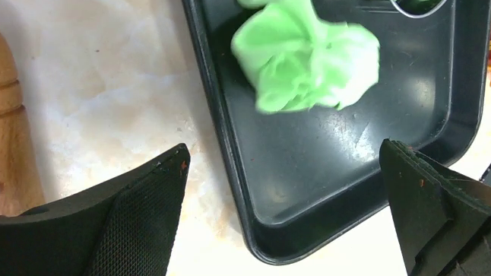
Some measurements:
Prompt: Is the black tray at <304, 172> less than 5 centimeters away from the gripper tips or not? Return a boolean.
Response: false

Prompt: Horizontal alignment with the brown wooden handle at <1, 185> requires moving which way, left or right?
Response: Aligning the TCP with the brown wooden handle at <1, 185> requires a shift to the left.

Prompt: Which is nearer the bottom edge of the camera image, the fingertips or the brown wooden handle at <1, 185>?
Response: The brown wooden handle at <1, 185> is closer to the bottom edge than the fingertips.

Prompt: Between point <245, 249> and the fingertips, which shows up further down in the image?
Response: Point <245, 249> is further down in the image.

